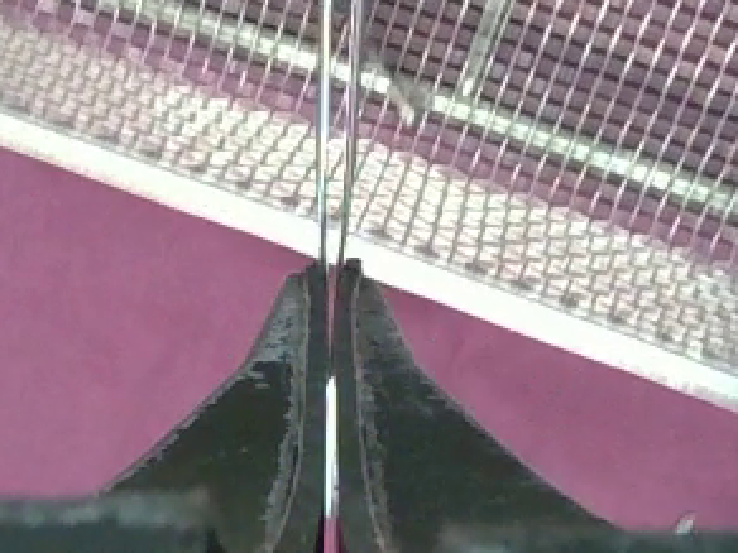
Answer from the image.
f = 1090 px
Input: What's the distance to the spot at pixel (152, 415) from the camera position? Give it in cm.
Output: ~31.0 centimeters
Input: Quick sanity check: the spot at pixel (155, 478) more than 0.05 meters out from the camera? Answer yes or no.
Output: yes
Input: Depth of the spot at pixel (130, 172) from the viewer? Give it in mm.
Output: ~211 millimeters
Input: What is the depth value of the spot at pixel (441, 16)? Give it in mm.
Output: ~256 millimeters
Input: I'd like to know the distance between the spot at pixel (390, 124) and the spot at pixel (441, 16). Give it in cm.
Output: ~2.9 centimeters
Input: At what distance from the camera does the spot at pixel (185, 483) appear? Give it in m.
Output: ~0.082 meters
